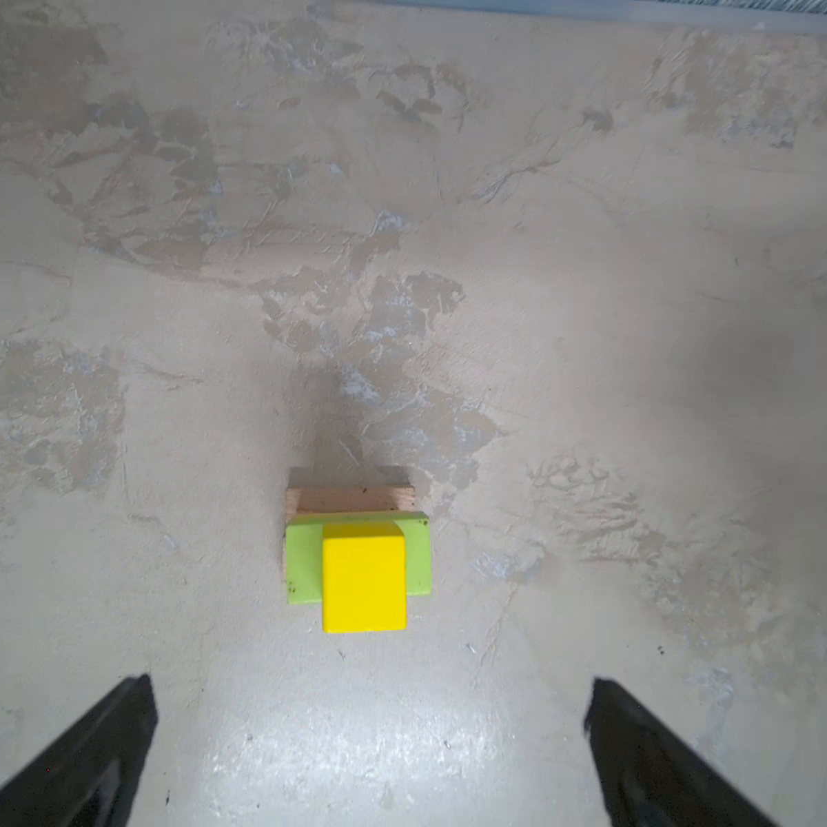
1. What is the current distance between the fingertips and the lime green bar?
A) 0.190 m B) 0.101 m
B) 0.101 m
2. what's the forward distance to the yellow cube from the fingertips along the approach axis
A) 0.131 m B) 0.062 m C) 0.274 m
B) 0.062 m
